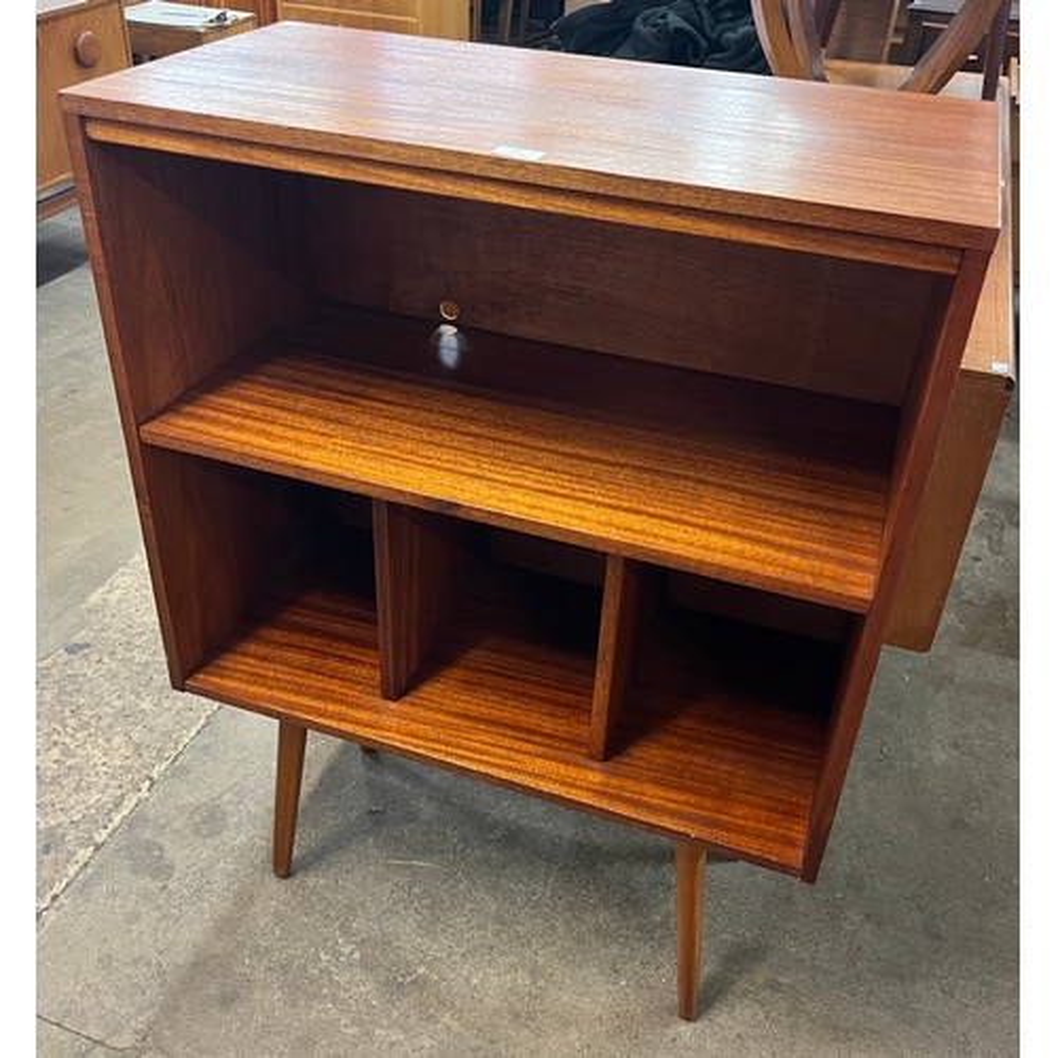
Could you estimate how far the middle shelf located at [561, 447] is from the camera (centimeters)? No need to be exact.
Approx. 165 centimeters.
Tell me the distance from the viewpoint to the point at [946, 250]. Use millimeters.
Approx. 1337 millimeters.
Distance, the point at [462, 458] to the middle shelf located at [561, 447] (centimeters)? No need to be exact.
Approx. 10 centimeters.
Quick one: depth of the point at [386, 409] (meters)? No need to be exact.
Approx. 1.70 meters.
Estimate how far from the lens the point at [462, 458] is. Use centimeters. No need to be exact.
Approx. 162 centimeters.
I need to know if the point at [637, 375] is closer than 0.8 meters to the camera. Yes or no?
No.
